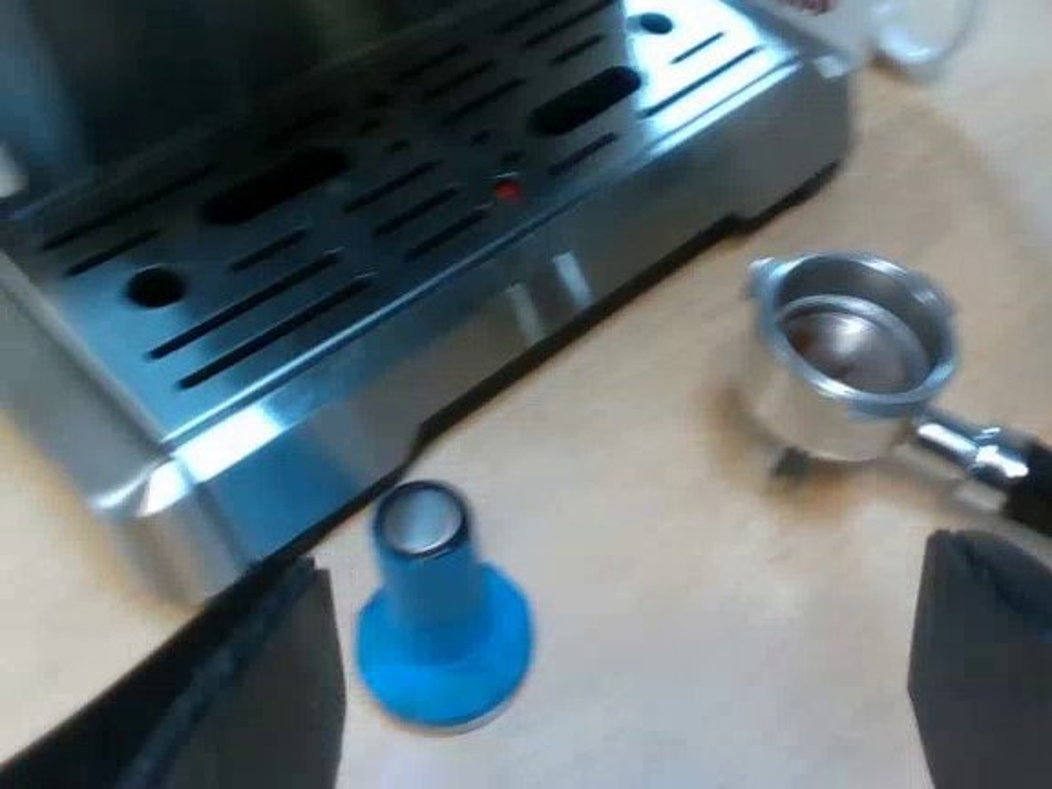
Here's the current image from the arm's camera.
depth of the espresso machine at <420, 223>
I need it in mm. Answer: about 360 mm
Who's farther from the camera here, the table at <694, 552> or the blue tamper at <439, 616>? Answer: the table
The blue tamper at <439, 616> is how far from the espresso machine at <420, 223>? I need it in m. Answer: about 0.137 m
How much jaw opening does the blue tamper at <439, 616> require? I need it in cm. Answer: about 4.7 cm
